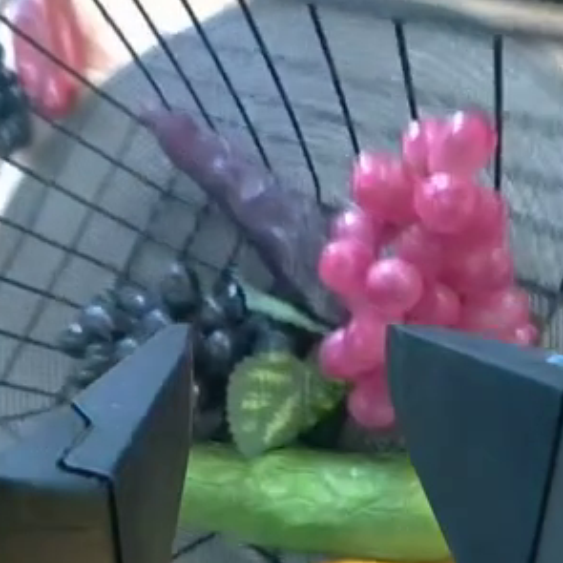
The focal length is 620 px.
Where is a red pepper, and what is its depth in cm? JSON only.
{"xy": [42, 14], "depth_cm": 41.2}
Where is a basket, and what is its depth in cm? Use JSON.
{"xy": [296, 50], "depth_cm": 33.8}
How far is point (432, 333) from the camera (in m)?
0.093
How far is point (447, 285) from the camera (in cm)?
19.9
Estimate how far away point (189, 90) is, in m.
0.363
